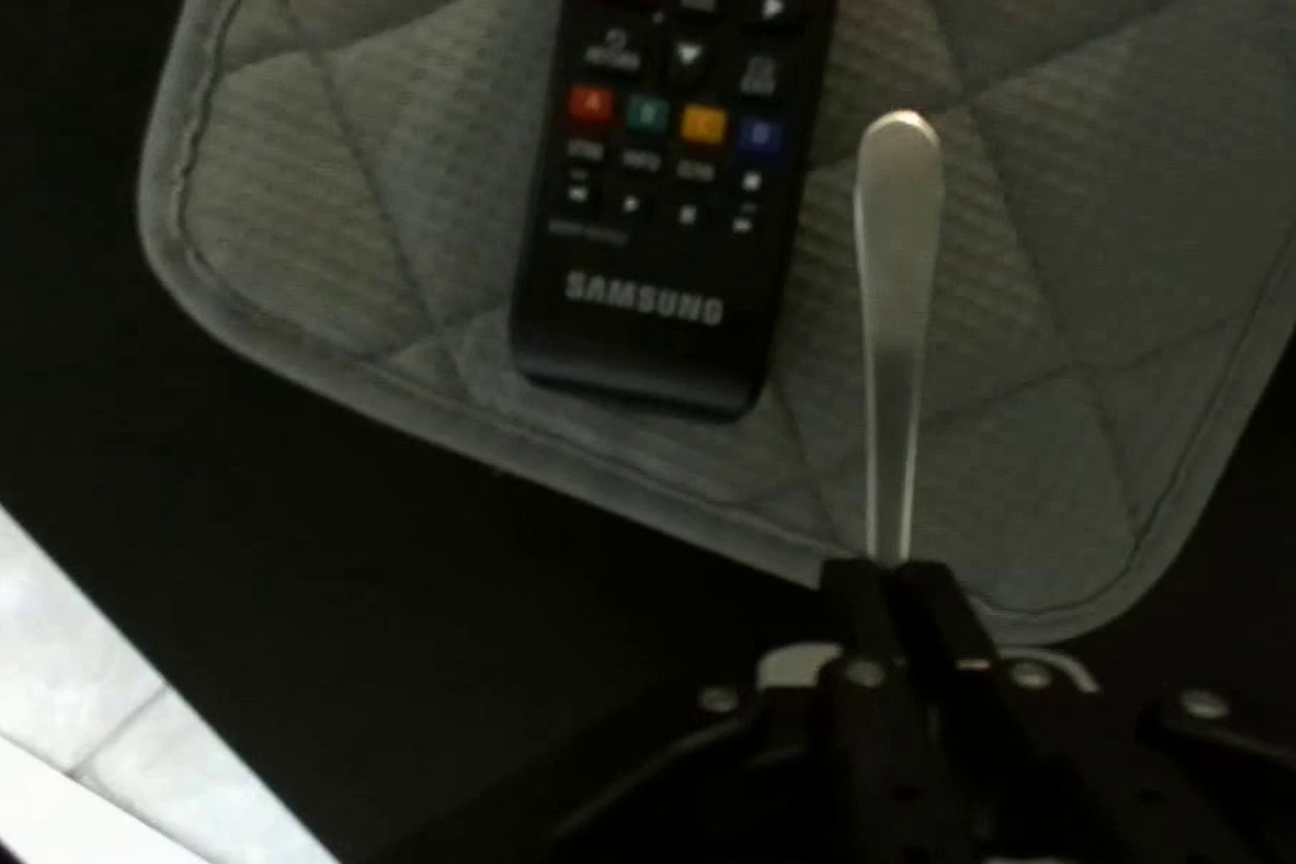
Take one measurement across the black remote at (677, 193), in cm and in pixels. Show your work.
Real size ≈ 4.3 cm
Opposite edges: (535, 171), (797, 213)
Apparent size = √((797 - 535)² + (213 - 171)²) = 265 px
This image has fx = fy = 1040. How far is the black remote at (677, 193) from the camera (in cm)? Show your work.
Distance = focal length × real size / apparent size = 1040 × 4.3 / 265 = 16.9 cm
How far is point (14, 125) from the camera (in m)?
0.203
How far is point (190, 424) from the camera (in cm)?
20.6
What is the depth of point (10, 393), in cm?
20.8
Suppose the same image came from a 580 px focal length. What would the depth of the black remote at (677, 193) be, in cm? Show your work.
Distance = focal length × real size / apparent size = 580 × 4.3 / 265 = 9.4 cm
